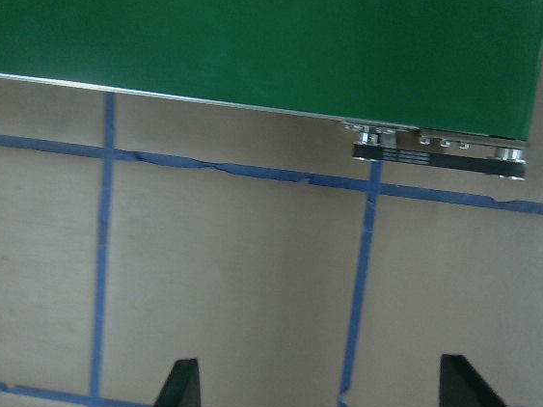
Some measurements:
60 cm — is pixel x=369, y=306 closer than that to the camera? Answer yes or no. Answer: Yes.
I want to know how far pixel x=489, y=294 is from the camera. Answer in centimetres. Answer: About 40.4 cm.
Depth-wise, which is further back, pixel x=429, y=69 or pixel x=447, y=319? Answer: Pixel x=447, y=319.
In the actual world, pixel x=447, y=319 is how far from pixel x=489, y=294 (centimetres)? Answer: About 4.5 cm.
